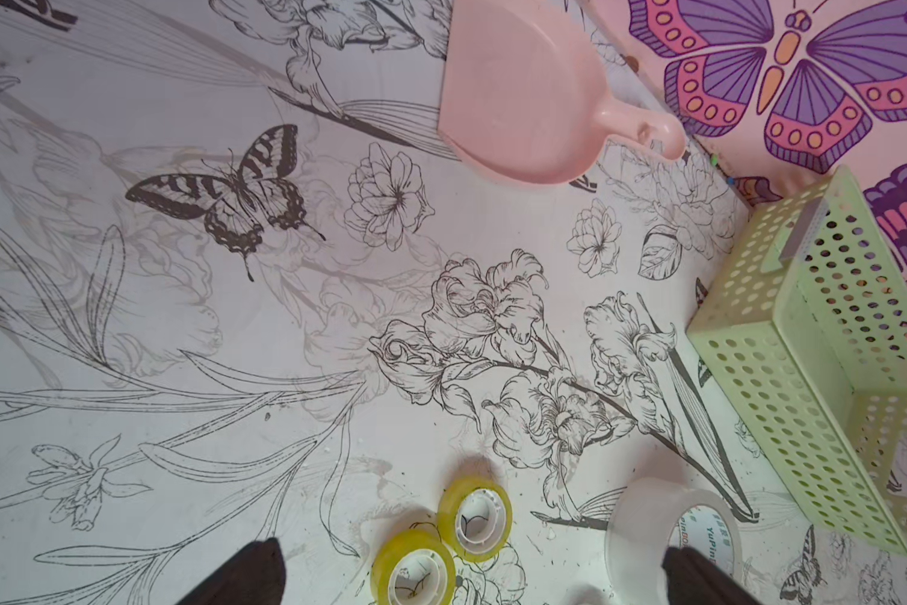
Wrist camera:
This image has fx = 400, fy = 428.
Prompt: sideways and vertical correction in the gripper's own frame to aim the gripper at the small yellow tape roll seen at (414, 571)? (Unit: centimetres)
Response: left 3.4cm; down 13.5cm

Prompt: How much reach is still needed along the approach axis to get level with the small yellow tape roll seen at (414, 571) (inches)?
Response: approximately 3.6in

